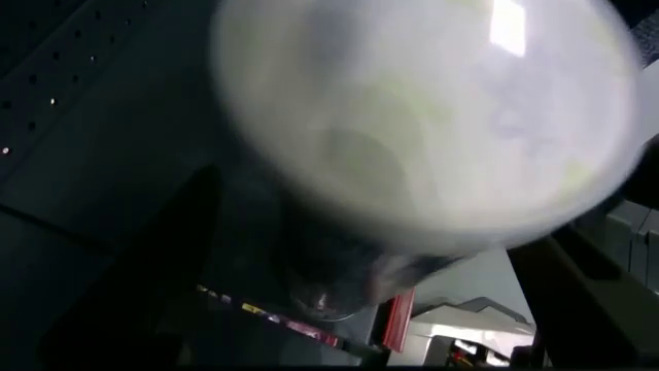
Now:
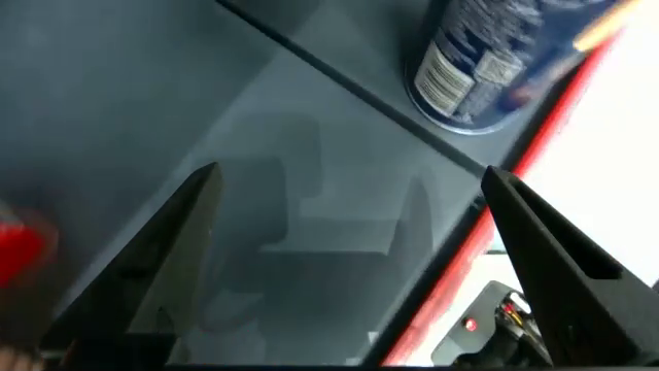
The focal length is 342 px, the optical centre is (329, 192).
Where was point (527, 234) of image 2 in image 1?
on the gripper
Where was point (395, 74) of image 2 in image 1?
[276, 281]
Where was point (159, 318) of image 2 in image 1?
on the gripper
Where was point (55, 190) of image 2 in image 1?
out of view
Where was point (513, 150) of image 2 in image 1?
[378, 322]
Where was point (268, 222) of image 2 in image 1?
out of view
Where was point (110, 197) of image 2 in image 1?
out of view
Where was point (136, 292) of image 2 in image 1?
on the gripper
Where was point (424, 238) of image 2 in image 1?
out of view
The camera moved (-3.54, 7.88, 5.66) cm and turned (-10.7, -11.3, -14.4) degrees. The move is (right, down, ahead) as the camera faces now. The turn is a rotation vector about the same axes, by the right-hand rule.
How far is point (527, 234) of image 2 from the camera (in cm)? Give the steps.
Match in image 1: it moves with the camera, so can't triangulate
Depth ≈ 10.1 cm
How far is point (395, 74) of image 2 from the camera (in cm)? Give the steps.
Match in image 1: (276, 281)
Lens distortion: small
Corrected for the turn = (276, 281) rotated by (10.7, 11.3, 14.4) degrees = (332, 208)
Disparity in y = 208 - 74 = 134 px
Pixels from centre = 208 - 192 = 16 px
Depth = (focal length * move down - pixels from centre * move ahead) / disparity = (342 * 7.88 - 16 * 5.66) / 134 = (2694.96 - 90.56) / 134 = 2604.4 / 134 = 19.4 cm
